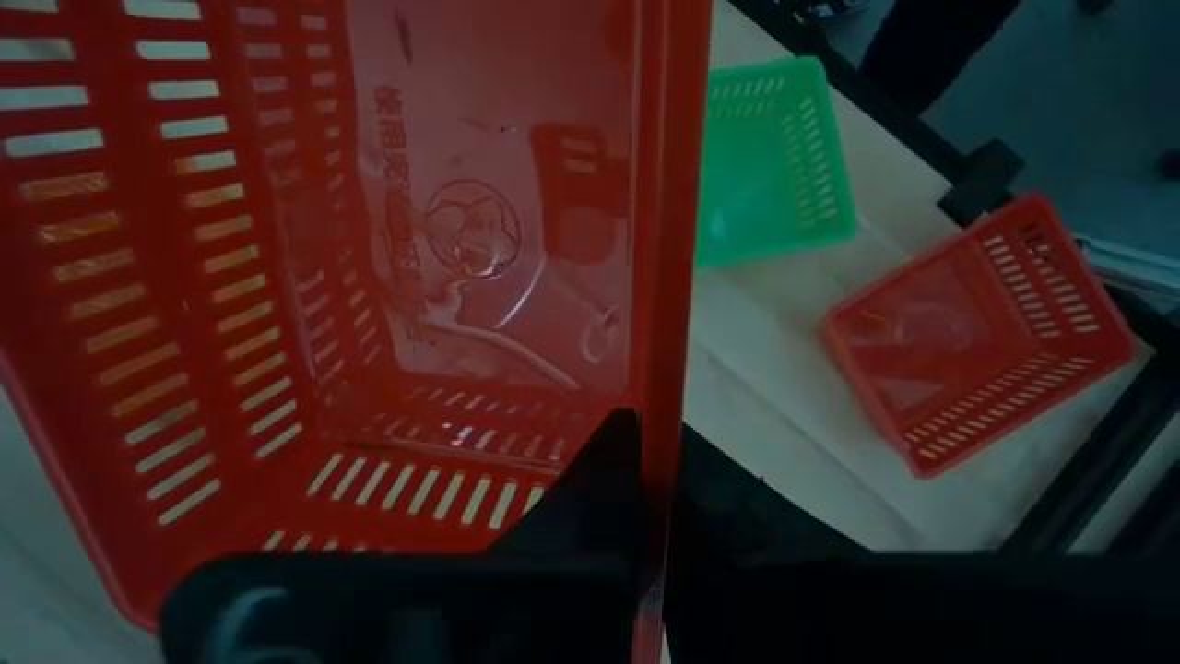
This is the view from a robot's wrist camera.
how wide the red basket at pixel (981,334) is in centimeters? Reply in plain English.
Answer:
15.3 cm, roughly.
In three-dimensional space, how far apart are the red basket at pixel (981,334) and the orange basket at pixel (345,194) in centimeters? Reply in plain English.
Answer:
approx 40.7 cm
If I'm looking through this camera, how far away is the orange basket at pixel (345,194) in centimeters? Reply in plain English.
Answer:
It's roughly 17.0 cm from the lens.
